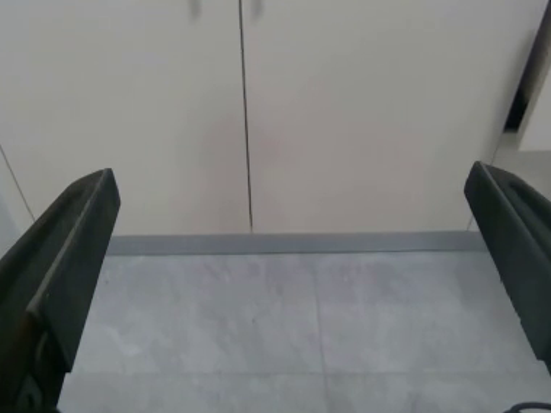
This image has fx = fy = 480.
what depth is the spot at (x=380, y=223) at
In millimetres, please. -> 923
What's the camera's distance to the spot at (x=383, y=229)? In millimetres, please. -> 933
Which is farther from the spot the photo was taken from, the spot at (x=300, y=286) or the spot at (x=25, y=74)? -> spot at (x=300, y=286)
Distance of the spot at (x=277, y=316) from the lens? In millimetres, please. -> 919
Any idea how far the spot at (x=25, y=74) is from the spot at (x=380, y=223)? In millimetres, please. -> 661
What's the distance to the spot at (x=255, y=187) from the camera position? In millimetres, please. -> 851
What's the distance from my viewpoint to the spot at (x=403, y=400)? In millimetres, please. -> 802
